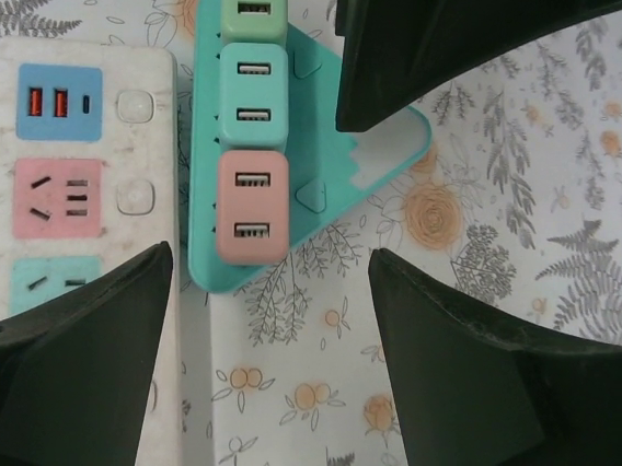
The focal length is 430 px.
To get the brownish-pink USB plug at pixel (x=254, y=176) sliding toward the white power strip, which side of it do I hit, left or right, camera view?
right
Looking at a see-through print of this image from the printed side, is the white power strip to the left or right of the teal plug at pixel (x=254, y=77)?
left
